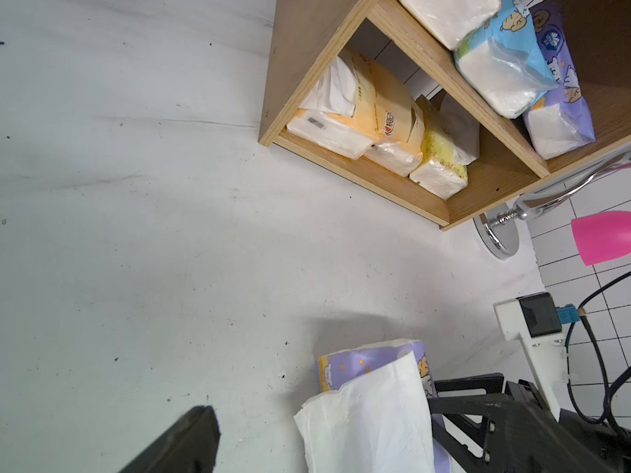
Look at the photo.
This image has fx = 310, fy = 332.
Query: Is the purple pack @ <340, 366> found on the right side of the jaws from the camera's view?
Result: no
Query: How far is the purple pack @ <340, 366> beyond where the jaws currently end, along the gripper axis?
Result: about 11.9cm
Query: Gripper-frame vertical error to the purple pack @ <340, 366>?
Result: 11.2cm down
